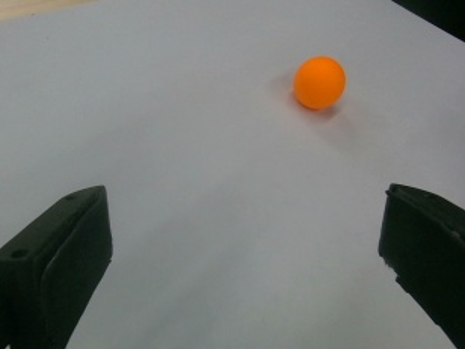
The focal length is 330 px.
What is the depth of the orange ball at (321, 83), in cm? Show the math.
Physical size: about 3.8 cm
Edges: (293, 83), (344, 83)
Size in the image = 344 - 293 = 51 px
Distance = focal length * physical size / size in the image = 330 * 3.8 / 51 = 24.6 cm
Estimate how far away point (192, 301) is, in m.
0.167
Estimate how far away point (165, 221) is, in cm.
19.1
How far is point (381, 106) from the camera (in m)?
0.289
